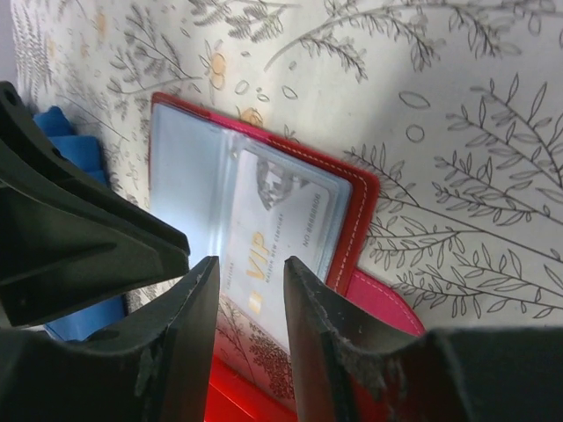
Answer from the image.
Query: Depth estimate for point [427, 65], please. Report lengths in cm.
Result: ~12.8cm
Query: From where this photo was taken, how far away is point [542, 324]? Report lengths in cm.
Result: ~12.2cm
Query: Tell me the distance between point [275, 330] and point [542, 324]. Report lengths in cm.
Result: ~11.2cm
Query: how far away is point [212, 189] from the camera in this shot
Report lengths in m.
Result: ~0.204m
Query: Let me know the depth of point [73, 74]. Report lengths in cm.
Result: ~32.0cm
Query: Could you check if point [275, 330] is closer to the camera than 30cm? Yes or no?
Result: yes
